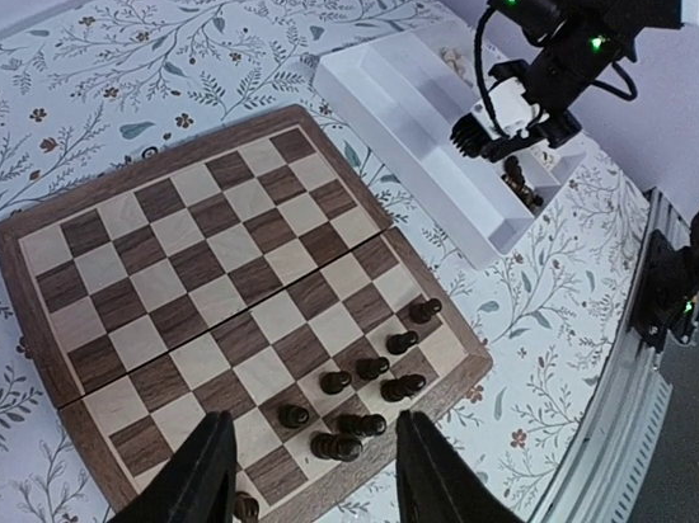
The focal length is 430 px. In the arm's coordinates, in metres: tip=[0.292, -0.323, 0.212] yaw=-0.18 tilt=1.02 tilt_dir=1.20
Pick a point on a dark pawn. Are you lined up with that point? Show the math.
Dark pawn: pixel (399, 344)
Where the gripper would land if lowered straight down: (230, 441)
Offset right in the picture ≈ 0.109 m
Offset up in the picture ≈ 0.067 m
Picture right, in the arm's axes = (cos(yaw), sin(yaw)) = (cos(-0.18), sin(-0.18)) = (0.984, -0.179)
Picture up, in the arm's axes = (-sin(yaw), cos(yaw)) = (0.179, 0.984)
Move = offset right × picture right + offset up × picture up = 0.109 × (0.984, -0.179) + 0.067 × (0.179, 0.984) = (0.119, 0.046) m
New position = tip + move = (0.292, -0.323) + (0.119, 0.046) = (0.411, -0.277) m
Distance to move = √(0.119² + 0.046²) = 0.128 m
Lined up (within 0.02 m)? 0.128 ≥ 0.02, so no
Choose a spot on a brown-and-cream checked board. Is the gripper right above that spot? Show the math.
Brown-and-cream checked board: pixel (226, 269)
Where the gripper would land if lowered straight down: (230, 441)
Offset right in the picture ≈ -0.012 m
Offset up in the picture ≈ 0.116 m
Picture right, in the arm's axes = (cos(yaw), sin(yaw)) = (cos(-0.18), sin(-0.18)) = (0.984, -0.179)
Picture up, in the arm's axes = (-sin(yaw), cos(yaw)) = (0.179, 0.984)
Move = offset right × picture right + offset up × picture up = -0.012 × (0.984, -0.179) + 0.116 × (0.179, 0.984) = (0.009, 0.116) m
New position = tip + move = (0.292, -0.323) + (0.009, 0.116) = (0.301, -0.207) m
Distance to move = √(0.009² + 0.116²) = 0.116 m
Lined up (within 0.02 m)? 0.116 ≥ 0.02, so no
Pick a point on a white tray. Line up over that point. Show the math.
White tray: pixel (390, 85)
Where the gripper would land if lowered straight down: (230, 441)
Offset right in the picture ≈ 0.147 m
Offset up in the picture ≈ 0.367 m
Picture right, in the arm's axes = (cos(yaw), sin(yaw)) = (cos(-0.18), sin(-0.18)) = (0.984, -0.179)
Picture up, in the arm's axes = (-sin(yaw), cos(yaw)) = (0.179, 0.984)
Move = offset right × picture right + offset up × picture up = 0.147 × (0.984, -0.179) + 0.367 × (0.179, 0.984) = (0.210, 0.335) m
New position = tip + move = (0.292, -0.323) + (0.210, 0.335) = (0.502, 0.012) m
Distance to move = √(0.210² + 0.335²) = 0.395 m
Lined up before moving (within 0.02 m)? 0.395 ≥ 0.02, so no
